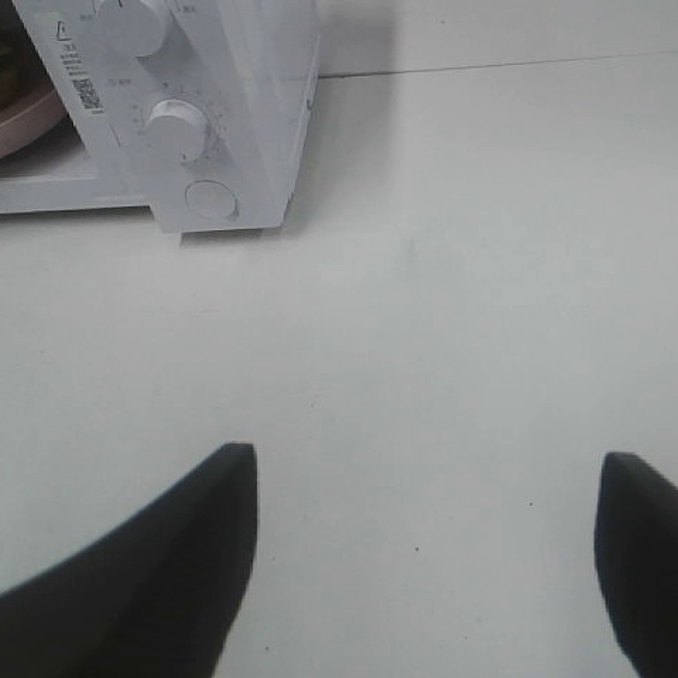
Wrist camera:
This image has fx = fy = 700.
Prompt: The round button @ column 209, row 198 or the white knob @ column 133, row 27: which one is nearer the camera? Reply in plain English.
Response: Between the round button @ column 209, row 198 and the white knob @ column 133, row 27, the one closer to the camera is the white knob.

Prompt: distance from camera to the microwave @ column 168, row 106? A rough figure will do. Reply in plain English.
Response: The range from the camera to the microwave @ column 168, row 106 is 448 millimeters.

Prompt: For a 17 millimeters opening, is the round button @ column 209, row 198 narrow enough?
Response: no

